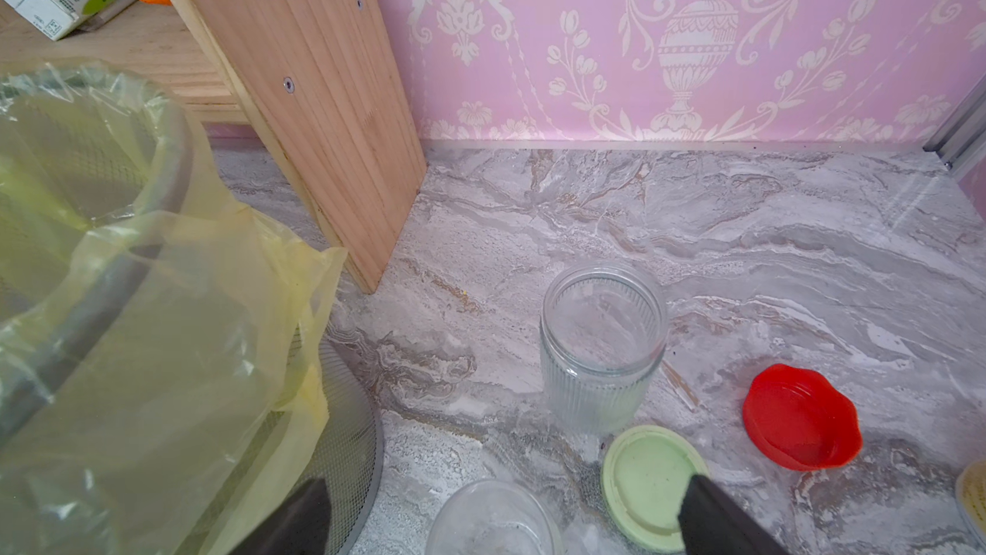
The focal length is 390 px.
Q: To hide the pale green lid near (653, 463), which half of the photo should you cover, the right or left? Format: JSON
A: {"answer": "right"}
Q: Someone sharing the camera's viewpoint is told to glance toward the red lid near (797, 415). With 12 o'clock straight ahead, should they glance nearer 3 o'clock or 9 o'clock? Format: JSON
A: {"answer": "3 o'clock"}
